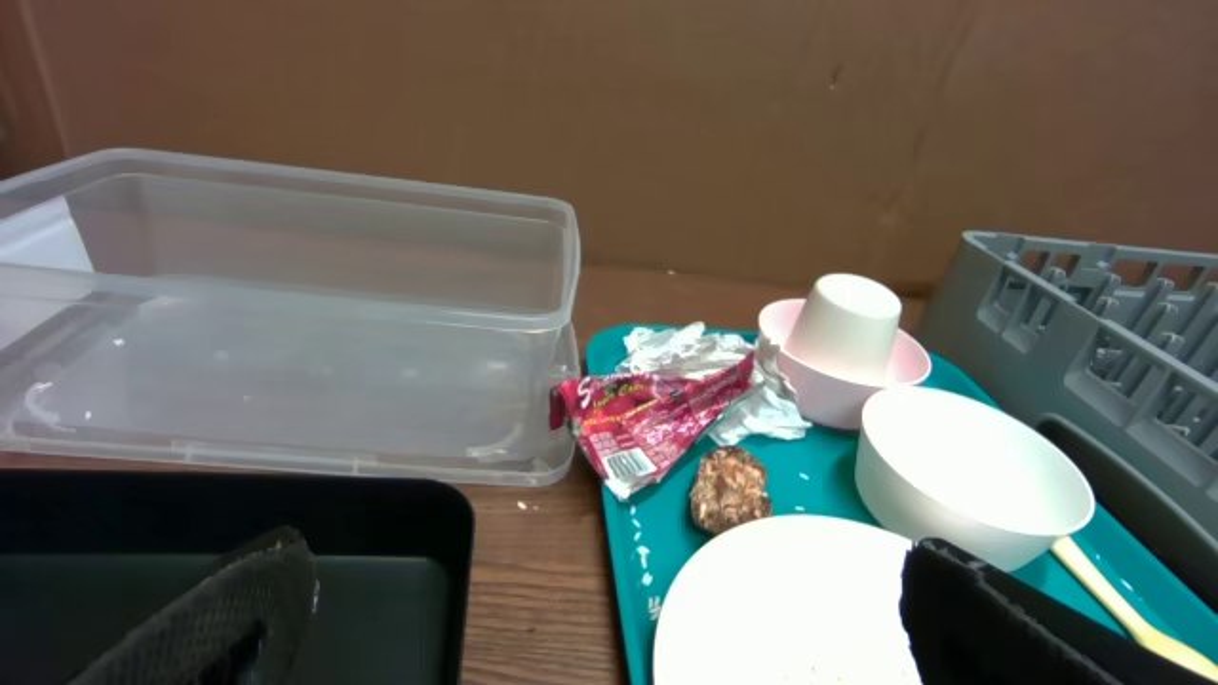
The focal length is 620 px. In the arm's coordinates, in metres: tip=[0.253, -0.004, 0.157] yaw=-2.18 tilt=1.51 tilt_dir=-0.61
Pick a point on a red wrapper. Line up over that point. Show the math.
Red wrapper: at (640, 415)
Where the gripper would land: below the image
Offset right in the image ≈ 0.038 m
Offset up in the image ≈ 0.231 m
Image right, in the arm's axes = (cos(yaw), sin(yaw)) = (cos(-2.18), sin(-2.18)) = (-0.572, -0.820)
Image up, in the arm's axes = (-sin(yaw), cos(yaw)) = (0.820, -0.572)
Move = offset right × image right + offset up × image up = 0.038 × (-0.572, -0.820) + 0.231 × (0.820, -0.572) = (0.168, -0.163) m
New position = tip + move = (0.253, -0.004) + (0.168, -0.163) = (0.421, -0.167) m
Length of the move = √(0.168² + (-0.163)²) = 0.234 m
Lined up to begin with (within 0.02 m)? 0.234 ≥ 0.02, so no
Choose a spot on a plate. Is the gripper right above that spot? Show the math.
Plate: at (781, 615)
Where the gripper would land: below the image
Offset right in the image ≈ 0.103 m
Offset up in the image ≈ 0.118 m
Image right, in the arm's axes = (cos(yaw), sin(yaw)) = (cos(-2.18), sin(-2.18)) = (-0.572, -0.820)
Image up, in the arm's axes = (-sin(yaw), cos(yaw)) = (0.820, -0.572)
Move = offset right × image right + offset up × image up = 0.103 × (-0.572, -0.820) + 0.118 × (0.820, -0.572) = (0.038, -0.152) m
New position = tip + move = (0.253, -0.004) + (0.038, -0.152) = (0.291, -0.156) m
Length of the move = √(0.038² + (-0.152)²) = 0.157 m
Lined up (within 0.02 m)? 0.157 ≥ 0.02, so no
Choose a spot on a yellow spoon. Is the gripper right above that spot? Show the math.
Yellow spoon: at (1131, 619)
Where the gripper would land: below the image
Offset right in the image ≈ 0.288 m
Offset up in the image ≈ 0.135 m
Image right, in the arm's axes = (cos(yaw), sin(yaw)) = (cos(-2.18), sin(-2.18)) = (-0.572, -0.820)
Image up, in the arm's axes = (-sin(yaw), cos(yaw)) = (0.820, -0.572)
Move = offset right × image right + offset up × image up = 0.288 × (-0.572, -0.820) + 0.135 × (0.820, -0.572) = (-0.054, -0.313) m
New position = tip + move = (0.253, -0.004) + (-0.054, -0.313) = (0.199, -0.317) m
Length of the move = √((-0.054)² + (-0.313)²) = 0.318 m
Lined up (within 0.02 m)? 0.318 ≥ 0.02, so no
